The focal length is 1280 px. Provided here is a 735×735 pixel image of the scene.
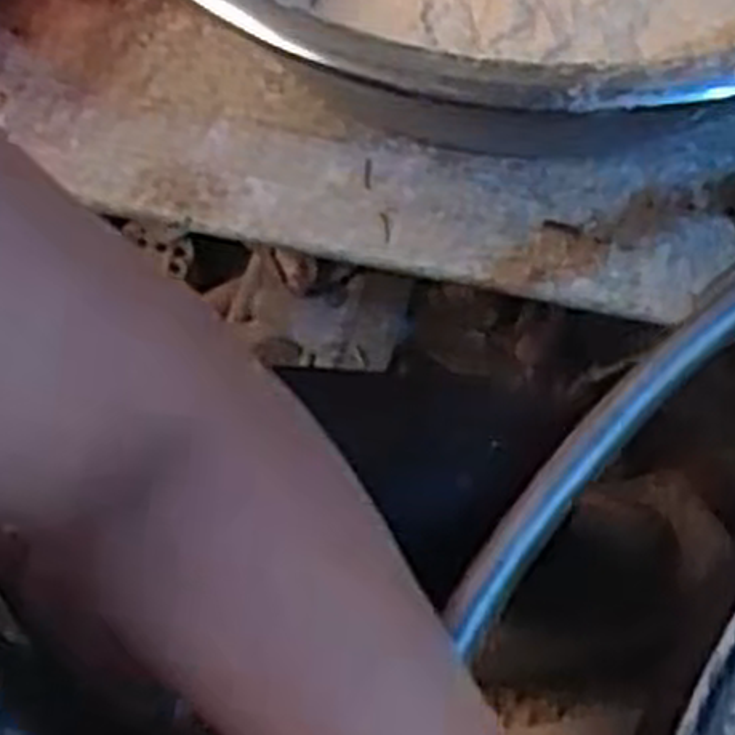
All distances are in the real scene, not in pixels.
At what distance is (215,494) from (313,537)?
0.030m

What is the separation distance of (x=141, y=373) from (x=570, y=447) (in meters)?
0.218

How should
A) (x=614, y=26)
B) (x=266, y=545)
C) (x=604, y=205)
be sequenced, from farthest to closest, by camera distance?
(x=604, y=205) > (x=614, y=26) > (x=266, y=545)

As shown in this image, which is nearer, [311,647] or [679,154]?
[311,647]

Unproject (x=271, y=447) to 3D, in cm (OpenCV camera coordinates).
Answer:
(-2.6, 2.1, 35.3)

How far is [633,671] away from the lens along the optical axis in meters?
1.183

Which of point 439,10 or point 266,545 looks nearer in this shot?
point 266,545

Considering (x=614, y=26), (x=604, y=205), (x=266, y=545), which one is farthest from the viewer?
(x=604, y=205)

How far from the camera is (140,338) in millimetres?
335

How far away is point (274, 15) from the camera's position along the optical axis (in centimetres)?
62.7

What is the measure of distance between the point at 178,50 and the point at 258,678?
57.1 cm

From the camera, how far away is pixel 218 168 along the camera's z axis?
0.789m

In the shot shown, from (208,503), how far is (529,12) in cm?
43.9

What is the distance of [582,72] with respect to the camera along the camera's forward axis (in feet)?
1.999

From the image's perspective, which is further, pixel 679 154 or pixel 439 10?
pixel 679 154

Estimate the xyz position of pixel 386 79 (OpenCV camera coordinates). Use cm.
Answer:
(0.9, -14.2, 61.8)

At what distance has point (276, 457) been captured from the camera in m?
0.354

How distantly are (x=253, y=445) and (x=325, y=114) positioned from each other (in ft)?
1.594

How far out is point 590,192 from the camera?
77.9 centimetres

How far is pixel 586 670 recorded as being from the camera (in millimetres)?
1194

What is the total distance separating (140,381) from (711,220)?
51.4 cm

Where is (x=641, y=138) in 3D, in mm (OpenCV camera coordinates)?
(177, -147, 806)

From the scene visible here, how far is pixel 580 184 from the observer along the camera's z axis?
782mm
